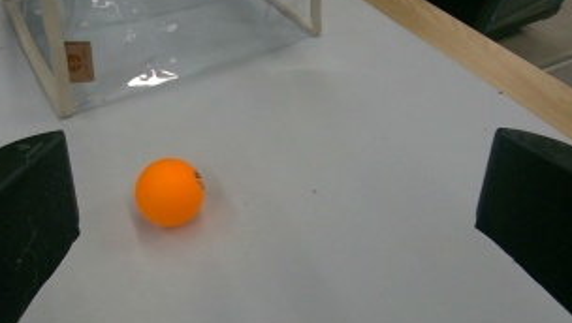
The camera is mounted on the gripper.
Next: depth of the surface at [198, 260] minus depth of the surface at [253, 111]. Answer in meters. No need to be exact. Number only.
-0.09

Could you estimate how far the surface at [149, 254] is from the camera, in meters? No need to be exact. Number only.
0.23

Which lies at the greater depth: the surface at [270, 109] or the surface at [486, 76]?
surface at [486, 76]

